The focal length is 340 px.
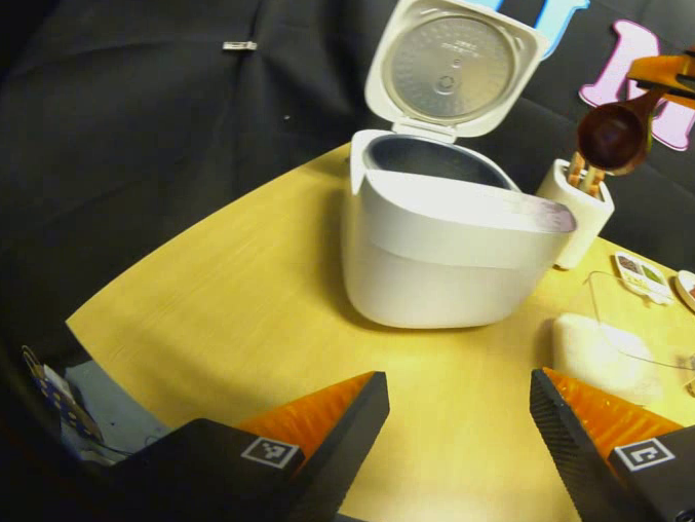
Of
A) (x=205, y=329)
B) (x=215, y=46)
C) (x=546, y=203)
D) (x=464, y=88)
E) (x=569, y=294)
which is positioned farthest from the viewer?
(x=215, y=46)

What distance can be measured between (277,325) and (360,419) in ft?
0.846

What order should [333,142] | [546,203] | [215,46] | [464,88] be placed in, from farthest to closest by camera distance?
[333,142], [215,46], [464,88], [546,203]

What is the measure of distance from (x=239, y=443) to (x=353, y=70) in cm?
89.5

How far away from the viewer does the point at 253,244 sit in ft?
1.520

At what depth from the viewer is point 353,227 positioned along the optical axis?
1.043ft

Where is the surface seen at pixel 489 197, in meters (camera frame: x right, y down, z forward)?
(0.128, -0.065, 0.273)

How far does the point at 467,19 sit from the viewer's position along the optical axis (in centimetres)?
31.6

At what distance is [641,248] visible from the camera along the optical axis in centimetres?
67.8

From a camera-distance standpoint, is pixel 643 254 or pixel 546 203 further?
pixel 643 254

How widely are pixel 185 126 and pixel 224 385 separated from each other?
2.514 ft

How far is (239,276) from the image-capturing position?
409 mm

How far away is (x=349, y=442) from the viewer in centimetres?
10.4

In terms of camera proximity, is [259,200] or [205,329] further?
[259,200]

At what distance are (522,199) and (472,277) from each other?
4.02 inches

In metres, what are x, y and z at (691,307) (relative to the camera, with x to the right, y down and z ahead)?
(0.779, 0.164, 0.445)

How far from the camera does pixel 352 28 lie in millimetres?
652

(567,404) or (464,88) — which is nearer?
(567,404)

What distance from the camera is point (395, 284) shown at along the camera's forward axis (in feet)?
1.009

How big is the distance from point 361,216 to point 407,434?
236 mm

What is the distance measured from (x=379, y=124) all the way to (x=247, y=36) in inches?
19.84

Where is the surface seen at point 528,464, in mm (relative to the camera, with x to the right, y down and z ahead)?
(154, 245, 236)

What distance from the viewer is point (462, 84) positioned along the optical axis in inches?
16.33
